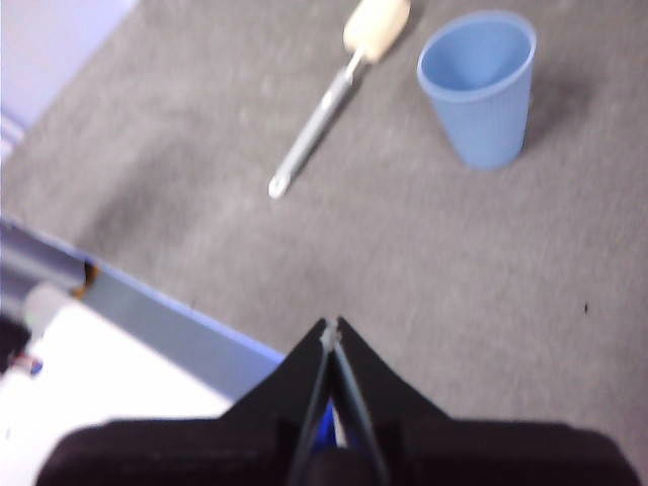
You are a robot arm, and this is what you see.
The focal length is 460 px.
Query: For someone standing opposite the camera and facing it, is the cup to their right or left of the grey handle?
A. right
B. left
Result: B
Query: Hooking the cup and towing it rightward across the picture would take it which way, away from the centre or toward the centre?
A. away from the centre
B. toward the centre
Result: A
